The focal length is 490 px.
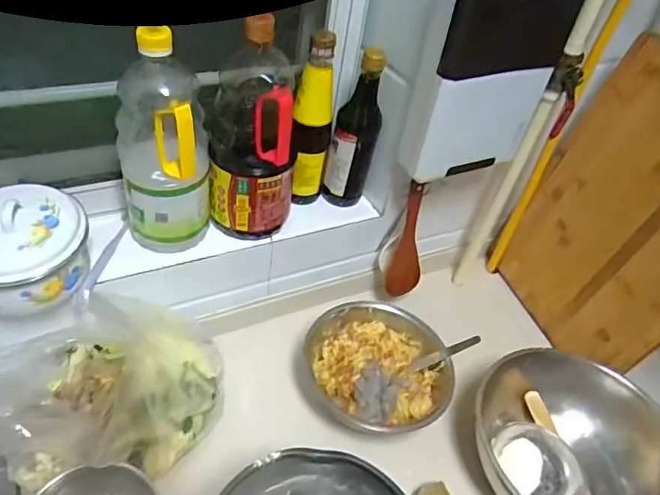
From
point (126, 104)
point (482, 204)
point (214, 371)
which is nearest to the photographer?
point (126, 104)

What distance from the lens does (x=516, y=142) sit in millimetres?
766

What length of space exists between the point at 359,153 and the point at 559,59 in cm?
29.2

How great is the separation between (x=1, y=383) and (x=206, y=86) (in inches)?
17.10

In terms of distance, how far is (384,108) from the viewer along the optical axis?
0.731 m

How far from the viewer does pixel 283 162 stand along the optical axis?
0.650 metres

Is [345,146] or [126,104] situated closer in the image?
[126,104]

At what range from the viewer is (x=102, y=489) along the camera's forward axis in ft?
1.863

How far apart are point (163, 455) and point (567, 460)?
1.738 feet

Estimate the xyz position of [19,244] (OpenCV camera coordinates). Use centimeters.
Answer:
(-35.4, -0.3, 53.8)

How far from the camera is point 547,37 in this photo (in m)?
0.646

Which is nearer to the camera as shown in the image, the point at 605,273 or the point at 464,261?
the point at 605,273

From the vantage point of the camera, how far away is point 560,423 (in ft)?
2.595

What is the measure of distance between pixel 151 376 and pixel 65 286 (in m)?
0.159

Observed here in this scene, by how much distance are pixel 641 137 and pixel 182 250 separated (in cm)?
69.4

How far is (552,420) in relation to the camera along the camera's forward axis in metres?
0.771

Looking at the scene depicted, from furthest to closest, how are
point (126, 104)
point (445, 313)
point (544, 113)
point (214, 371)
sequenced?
1. point (445, 313)
2. point (544, 113)
3. point (214, 371)
4. point (126, 104)

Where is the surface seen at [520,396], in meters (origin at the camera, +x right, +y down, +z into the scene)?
(0.300, 0.237, 0.808)

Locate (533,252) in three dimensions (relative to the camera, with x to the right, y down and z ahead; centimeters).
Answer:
(38.3, 0.9, 96.7)

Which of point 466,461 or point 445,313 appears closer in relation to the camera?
point 466,461

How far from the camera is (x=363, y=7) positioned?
71.0cm

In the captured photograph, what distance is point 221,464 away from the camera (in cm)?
69.0

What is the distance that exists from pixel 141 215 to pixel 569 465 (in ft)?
2.146
